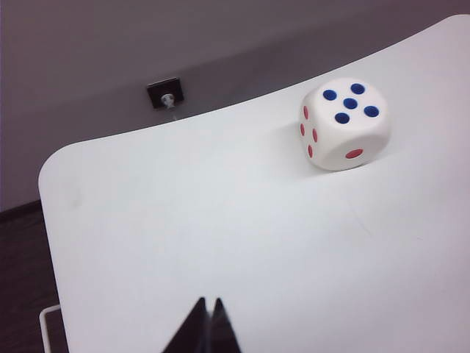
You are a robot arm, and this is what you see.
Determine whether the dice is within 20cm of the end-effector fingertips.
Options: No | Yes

No

